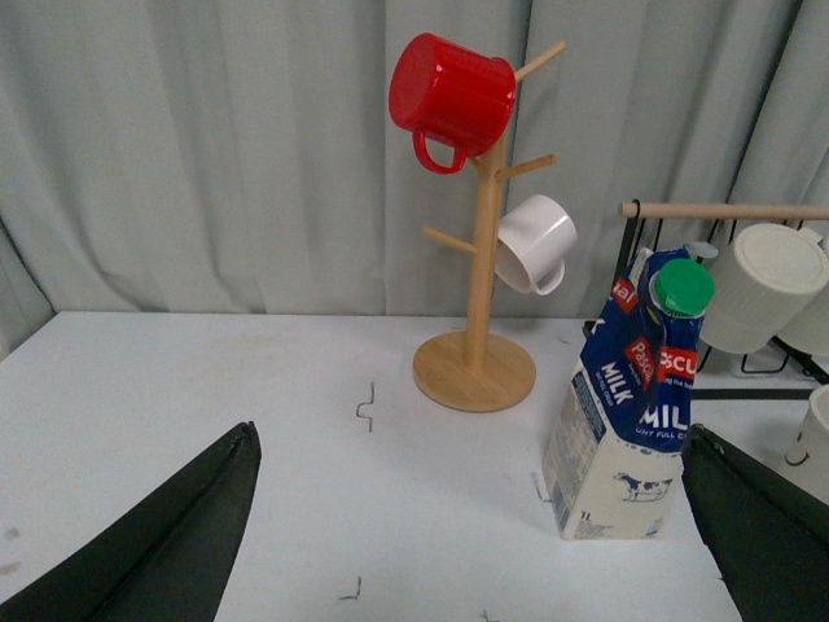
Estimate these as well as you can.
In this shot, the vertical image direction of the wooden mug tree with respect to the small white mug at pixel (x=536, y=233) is down.
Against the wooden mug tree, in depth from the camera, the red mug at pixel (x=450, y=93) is closer.
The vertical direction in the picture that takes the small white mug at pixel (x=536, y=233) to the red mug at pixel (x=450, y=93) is up.
